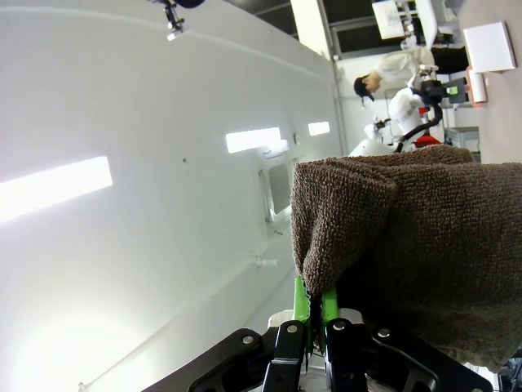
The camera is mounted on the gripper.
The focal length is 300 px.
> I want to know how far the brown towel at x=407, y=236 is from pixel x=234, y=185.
They're about 2.52 meters apart.
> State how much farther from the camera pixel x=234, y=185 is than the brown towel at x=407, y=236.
2.50 meters more distance.
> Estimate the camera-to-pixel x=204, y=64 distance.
About 2.28 meters.
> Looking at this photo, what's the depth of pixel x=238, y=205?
Close to 2.64 meters.
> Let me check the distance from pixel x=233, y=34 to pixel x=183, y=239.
Estimated: 2.06 meters.
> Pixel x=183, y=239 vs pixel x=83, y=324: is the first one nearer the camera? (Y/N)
N
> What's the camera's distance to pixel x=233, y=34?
It's 2.66 meters away.
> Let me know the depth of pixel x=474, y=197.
0.10 meters, roughly.
